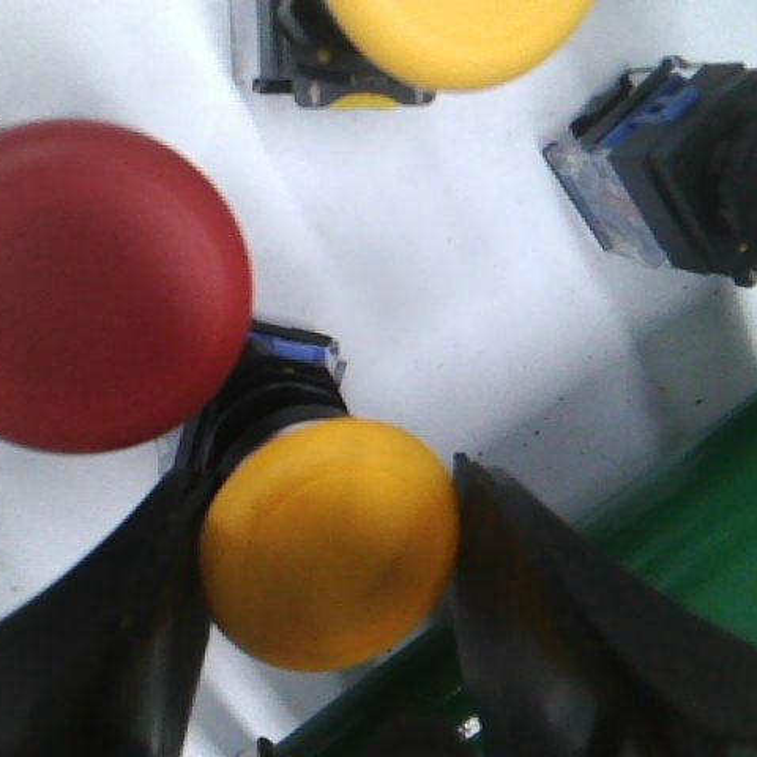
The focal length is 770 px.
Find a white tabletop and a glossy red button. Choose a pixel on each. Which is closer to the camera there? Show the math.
White tabletop: pixel (456, 302), depth ~ 18.6 cm
Glossy red button: pixel (71, 286), depth ~ 8.3 cm
Compare the depths: 8.3 < 18.6
Answer: glossy red button
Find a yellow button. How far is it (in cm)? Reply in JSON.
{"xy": [325, 543], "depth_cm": 10.4}
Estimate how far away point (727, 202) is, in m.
0.14
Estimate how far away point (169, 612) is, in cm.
9.3
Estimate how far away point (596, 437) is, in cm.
21.0
